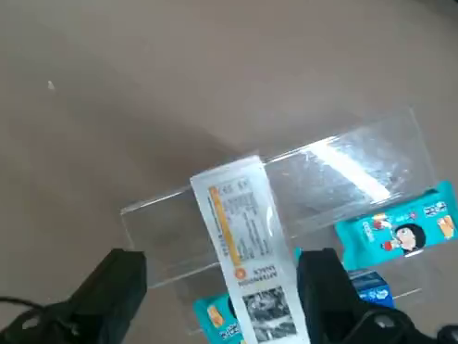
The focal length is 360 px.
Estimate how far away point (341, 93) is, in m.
0.477
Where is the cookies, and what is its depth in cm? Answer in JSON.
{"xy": [246, 265], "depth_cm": 17.1}
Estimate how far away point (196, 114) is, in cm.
48.2
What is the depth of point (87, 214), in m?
0.488
